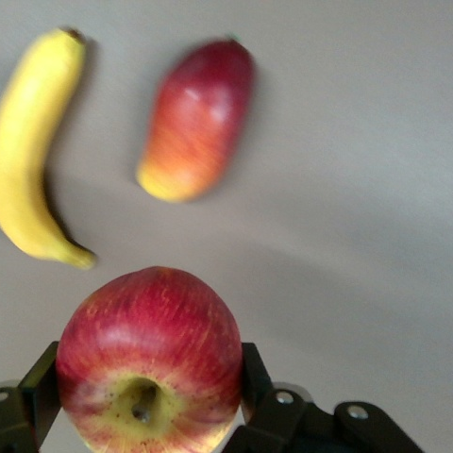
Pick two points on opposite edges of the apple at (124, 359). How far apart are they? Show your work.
True size ≈ 6.7 cm
Opposite edges: (56, 359), (242, 359)
Size in the image = 242 - 56 = 186 px
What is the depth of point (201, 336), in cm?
12.3
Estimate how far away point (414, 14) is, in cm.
26.0
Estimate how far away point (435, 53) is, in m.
0.265
